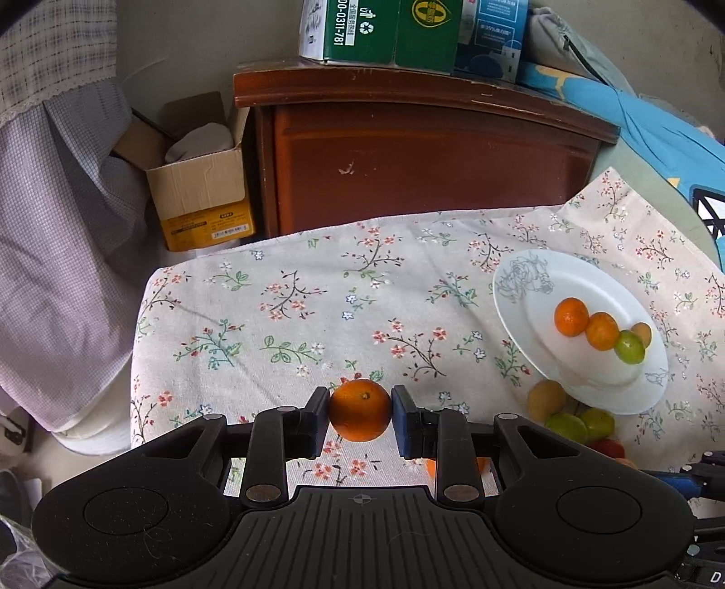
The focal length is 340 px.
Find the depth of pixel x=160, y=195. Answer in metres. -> 0.347 m
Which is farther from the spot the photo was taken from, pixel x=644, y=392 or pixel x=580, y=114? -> pixel x=580, y=114
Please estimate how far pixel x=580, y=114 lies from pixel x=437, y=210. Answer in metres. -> 0.229 m
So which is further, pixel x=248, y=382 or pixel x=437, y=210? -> pixel x=437, y=210
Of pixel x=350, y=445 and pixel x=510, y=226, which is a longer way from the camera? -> pixel x=510, y=226
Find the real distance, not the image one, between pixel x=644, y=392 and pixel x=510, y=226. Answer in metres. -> 0.254 m
